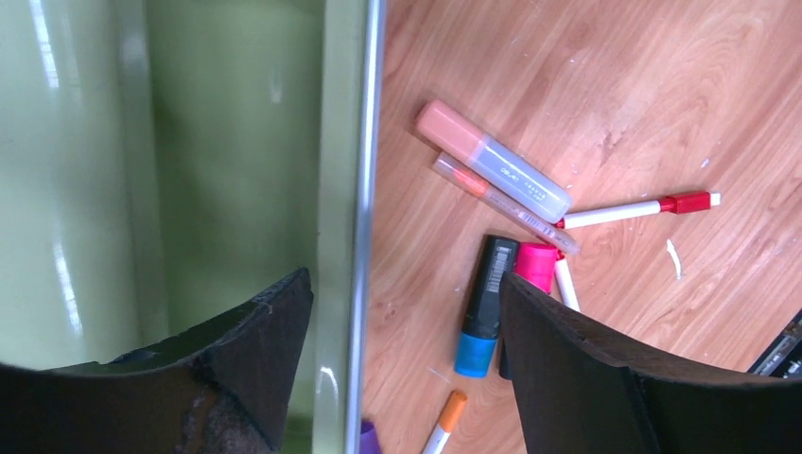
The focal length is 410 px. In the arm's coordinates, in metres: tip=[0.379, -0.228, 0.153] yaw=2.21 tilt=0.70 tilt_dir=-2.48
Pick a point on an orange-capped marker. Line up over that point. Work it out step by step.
Orange-capped marker: pixel (455, 406)
Where the gripper would land: (408, 217)
Offset right in the picture ≈ 0.039 m
Offset up in the picture ≈ -0.145 m
Picture right, in the arm's axes = (cos(yaw), sin(yaw)) = (cos(2.21), sin(2.21)) = (-0.597, 0.803)
Picture up, in the arm's axes = (-sin(yaw), cos(yaw)) = (-0.803, -0.597)
Move = offset right × picture right + offset up × picture up = 0.039 × (-0.597, 0.803) + (-0.145) × (-0.803, -0.597) = (0.093, 0.118) m
Goal = tip + move = (0.379, -0.228) + (0.093, 0.118) = (0.472, -0.110) m
Length of the move = √(0.093² + 0.118²) = 0.150 m
Lined up already (within 0.02 m)? 0.150 ≥ 0.02, so no
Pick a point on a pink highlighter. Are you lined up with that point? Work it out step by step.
Pink highlighter: pixel (455, 134)
Where the gripper would land: (408, 217)
Offset right in the picture ≈ 0.029 m
Offset up in the picture ≈ 0.057 m
Picture right, in the arm's axes = (cos(yaw), sin(yaw)) = (cos(2.21), sin(2.21)) = (-0.597, 0.803)
Picture up, in the arm's axes = (-sin(yaw), cos(yaw)) = (-0.803, -0.597)
Move = offset right × picture right + offset up × picture up = 0.029 × (-0.597, 0.803) + 0.057 × (-0.803, -0.597) = (-0.063, -0.011) m
Goal = tip + move = (0.379, -0.228) + (-0.063, -0.011) = (0.316, -0.239) m
Length of the move = √((-0.063)² + (-0.011)²) = 0.064 m
Lined up (within 0.02 m)? 0.064 ≥ 0.02, so no
